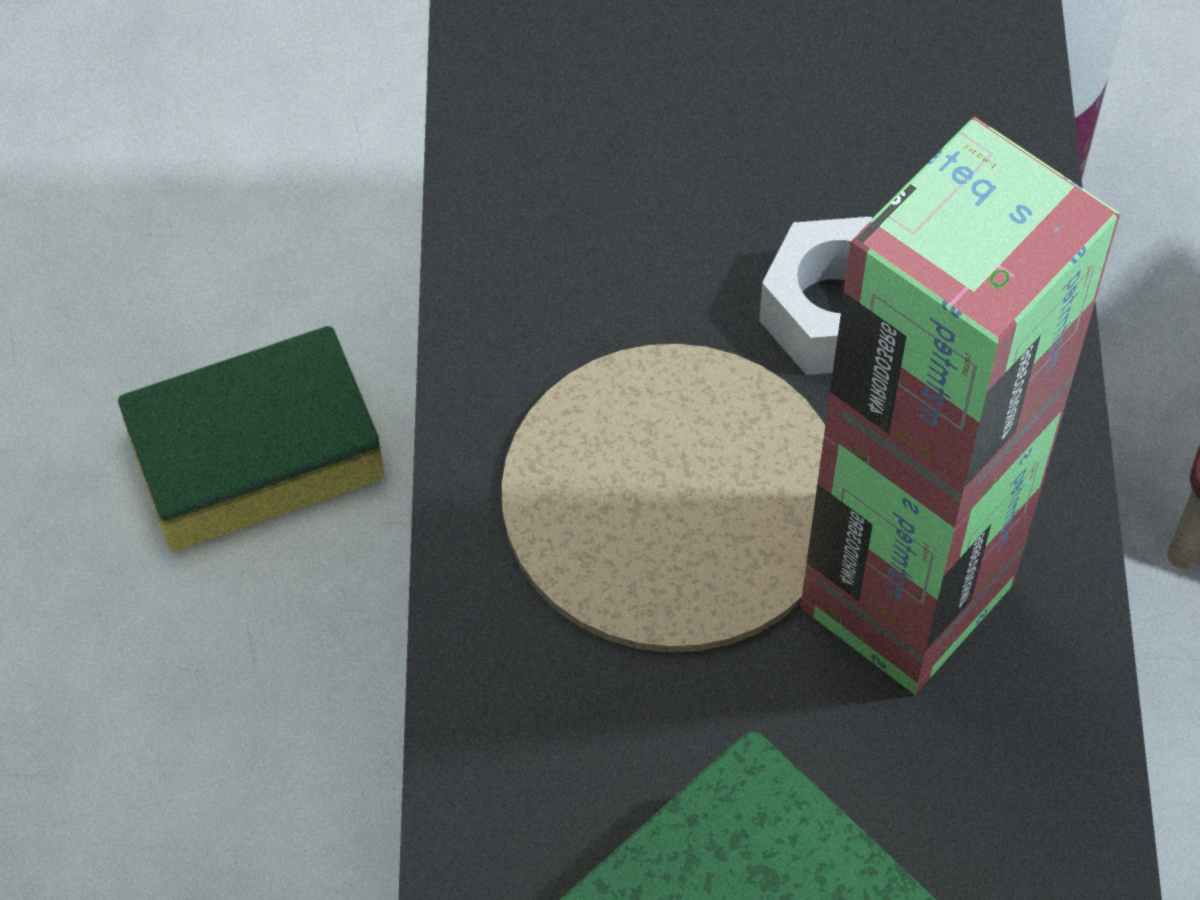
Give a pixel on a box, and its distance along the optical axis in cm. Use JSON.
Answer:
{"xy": [948, 396], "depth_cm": 59.1}

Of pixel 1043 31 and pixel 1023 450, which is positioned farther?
pixel 1043 31

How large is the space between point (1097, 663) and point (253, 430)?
1.367ft

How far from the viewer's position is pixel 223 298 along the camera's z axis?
1102 millimetres

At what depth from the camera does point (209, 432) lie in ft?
3.394

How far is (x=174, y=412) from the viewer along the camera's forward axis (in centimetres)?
103.9

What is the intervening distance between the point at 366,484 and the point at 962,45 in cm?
33.8

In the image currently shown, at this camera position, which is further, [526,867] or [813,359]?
[813,359]

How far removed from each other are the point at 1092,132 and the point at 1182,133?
16.5cm

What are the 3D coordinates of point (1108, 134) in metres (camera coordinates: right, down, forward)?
(0.215, -0.133, 1.141)

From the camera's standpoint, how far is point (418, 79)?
3.794 ft

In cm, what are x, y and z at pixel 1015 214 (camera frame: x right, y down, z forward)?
(8.9, -5.0, 57.6)

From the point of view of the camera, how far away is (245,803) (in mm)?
994

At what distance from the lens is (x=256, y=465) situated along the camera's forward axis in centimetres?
102.7

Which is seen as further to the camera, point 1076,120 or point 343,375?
point 343,375

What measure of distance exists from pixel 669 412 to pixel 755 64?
128 millimetres

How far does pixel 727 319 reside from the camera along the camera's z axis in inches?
30.49

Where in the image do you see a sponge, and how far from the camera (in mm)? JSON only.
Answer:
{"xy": [252, 437], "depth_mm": 1033}

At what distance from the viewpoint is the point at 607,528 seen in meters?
0.737
